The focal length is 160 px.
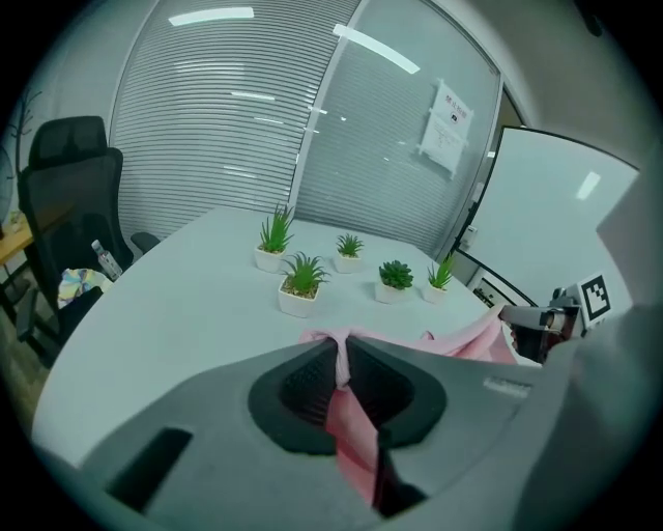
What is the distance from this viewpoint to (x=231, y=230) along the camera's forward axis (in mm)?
401

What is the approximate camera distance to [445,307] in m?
0.36

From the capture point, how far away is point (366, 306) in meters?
0.28

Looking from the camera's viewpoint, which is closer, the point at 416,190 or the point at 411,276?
the point at 411,276

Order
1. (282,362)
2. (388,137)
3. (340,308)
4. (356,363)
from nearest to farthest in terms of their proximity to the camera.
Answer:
(282,362) < (356,363) < (340,308) < (388,137)

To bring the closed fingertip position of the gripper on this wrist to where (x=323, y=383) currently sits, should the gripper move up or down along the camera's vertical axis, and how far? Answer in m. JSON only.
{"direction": "down", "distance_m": 0.024}

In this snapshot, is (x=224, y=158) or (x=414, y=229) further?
(x=414, y=229)

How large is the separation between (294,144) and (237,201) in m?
0.34

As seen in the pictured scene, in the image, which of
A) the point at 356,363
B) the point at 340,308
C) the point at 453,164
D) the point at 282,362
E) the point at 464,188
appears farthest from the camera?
the point at 464,188

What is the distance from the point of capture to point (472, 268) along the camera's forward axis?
145.9 centimetres

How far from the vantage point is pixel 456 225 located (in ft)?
3.16

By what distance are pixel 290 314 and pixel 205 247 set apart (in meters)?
0.27

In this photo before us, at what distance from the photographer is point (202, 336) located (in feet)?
0.47

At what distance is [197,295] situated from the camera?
190 mm

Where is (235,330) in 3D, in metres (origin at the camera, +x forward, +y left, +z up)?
(0.168, 0.127, -0.086)

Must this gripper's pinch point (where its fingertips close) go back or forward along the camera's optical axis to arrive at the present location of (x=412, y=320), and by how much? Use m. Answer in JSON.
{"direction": "forward", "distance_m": 0.168}

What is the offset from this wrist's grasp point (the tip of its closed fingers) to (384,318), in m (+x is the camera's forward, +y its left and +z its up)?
(0.155, -0.078, -0.048)

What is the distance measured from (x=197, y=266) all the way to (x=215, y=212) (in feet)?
1.24

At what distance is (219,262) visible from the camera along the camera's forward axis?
0.27 m

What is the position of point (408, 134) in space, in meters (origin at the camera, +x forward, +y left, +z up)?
(0.605, -0.357, 0.635)

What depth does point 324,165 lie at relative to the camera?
2.027 ft

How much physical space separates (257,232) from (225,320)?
0.32 meters

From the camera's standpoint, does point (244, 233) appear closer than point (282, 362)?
No

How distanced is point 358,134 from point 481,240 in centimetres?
88.2

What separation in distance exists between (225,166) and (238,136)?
0.14 metres

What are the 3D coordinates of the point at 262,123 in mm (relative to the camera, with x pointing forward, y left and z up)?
(462, 292, 547)

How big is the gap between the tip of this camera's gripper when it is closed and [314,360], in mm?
38
